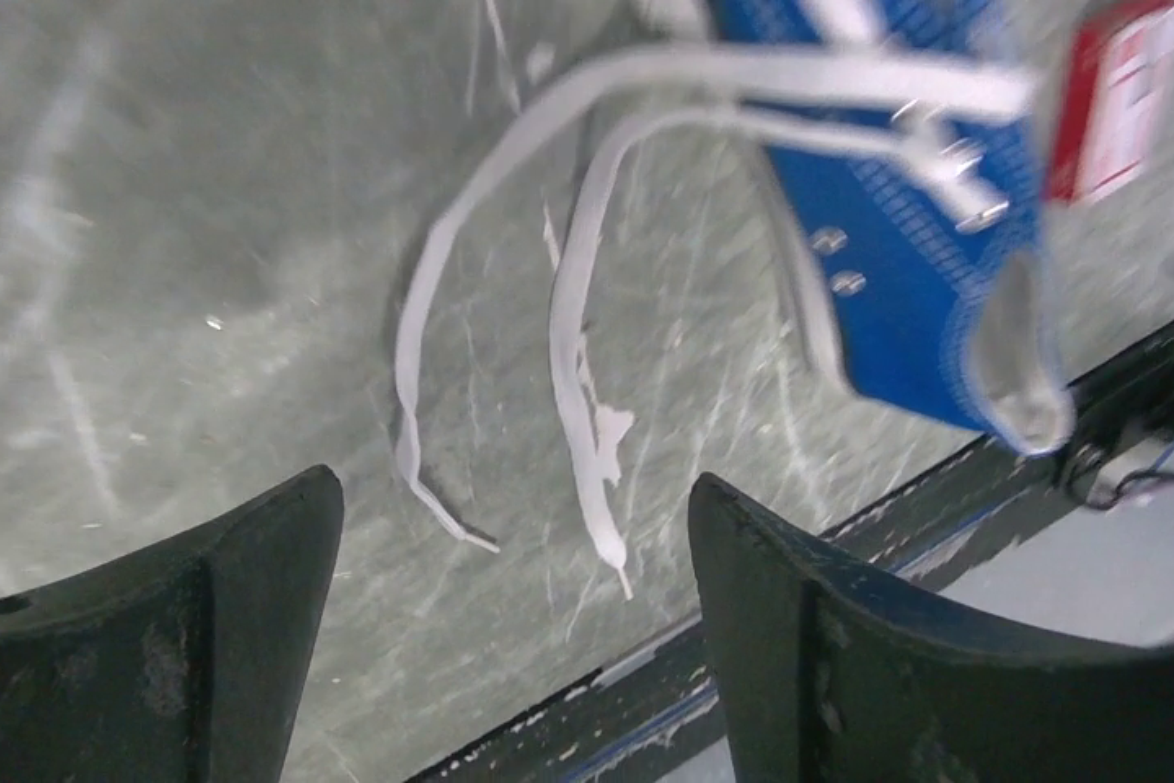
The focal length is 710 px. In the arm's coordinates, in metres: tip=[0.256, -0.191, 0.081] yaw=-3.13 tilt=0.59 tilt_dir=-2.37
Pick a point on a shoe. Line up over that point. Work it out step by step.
Shoe: at (809, 77)
Going straight down, the gripper lands at: (416, 351)
Gap right in the picture ~ 0.084 m
Gap up in the picture ~ 0.075 m
Picture right, in the arm's axes = (cos(yaw), sin(yaw)) = (cos(-3.13), sin(-3.13)) = (-1.000, -0.012)
Picture up, in the arm's axes = (-sin(yaw), cos(yaw)) = (0.012, -1.000)
Move = gap right * picture right + gap up * picture up = 0.084 * (-1.000, -0.012) + 0.075 * (0.012, -1.000) = (-0.083, -0.076) m
Target = tip + move = (0.256, -0.191) + (-0.083, -0.076) = (0.173, -0.267) m
Length of the move = sqrt((-0.083)**2 + (-0.076)**2) = 0.113 m
Already lined up (within 0.02 m)? 0.113 >= 0.02, so no
